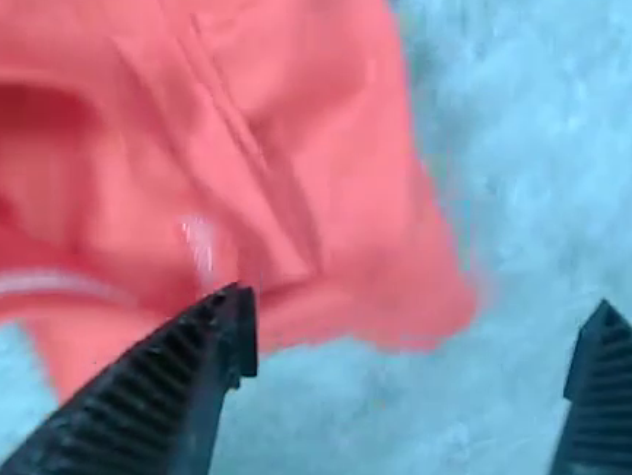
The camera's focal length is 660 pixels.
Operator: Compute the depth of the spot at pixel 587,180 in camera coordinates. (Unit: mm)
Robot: 190 millimeters.
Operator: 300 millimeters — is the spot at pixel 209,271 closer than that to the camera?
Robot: Yes.
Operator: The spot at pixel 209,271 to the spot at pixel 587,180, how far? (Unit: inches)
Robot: The distance is about 4.3 inches.
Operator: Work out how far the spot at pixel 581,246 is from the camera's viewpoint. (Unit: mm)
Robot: Its depth is about 199 millimeters.
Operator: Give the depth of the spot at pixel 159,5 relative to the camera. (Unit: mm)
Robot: Maybe 164 millimeters.
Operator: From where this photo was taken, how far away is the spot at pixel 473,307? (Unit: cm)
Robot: Around 20.8 centimeters.
